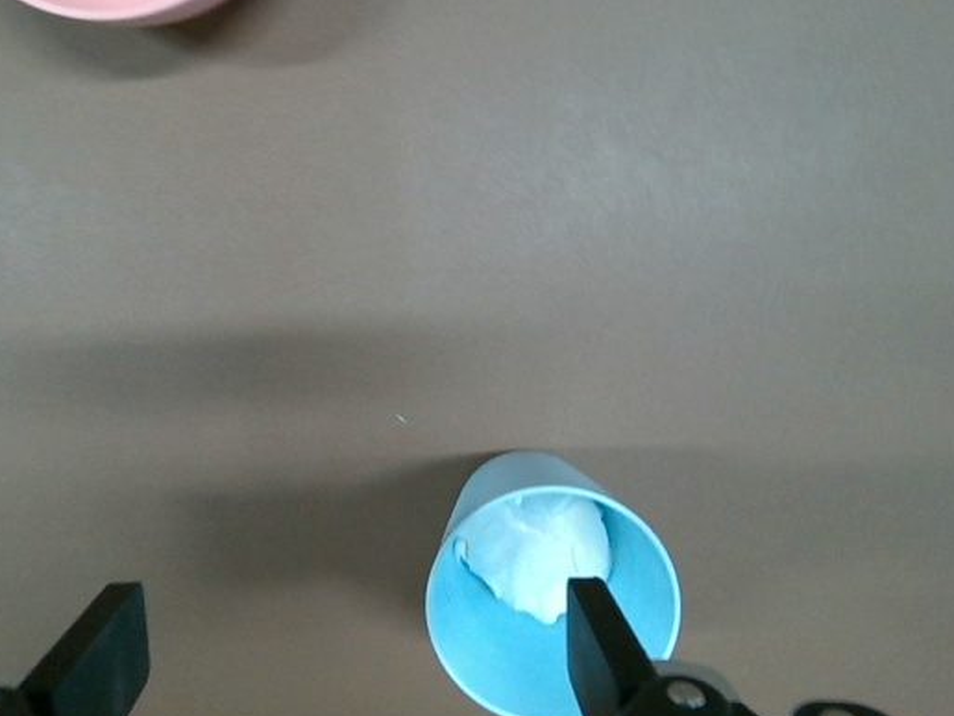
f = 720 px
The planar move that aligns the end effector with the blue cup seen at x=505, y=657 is 4.6 cm to the right and 6.1 cm down.
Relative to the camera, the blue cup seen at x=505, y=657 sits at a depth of 24.3 cm.
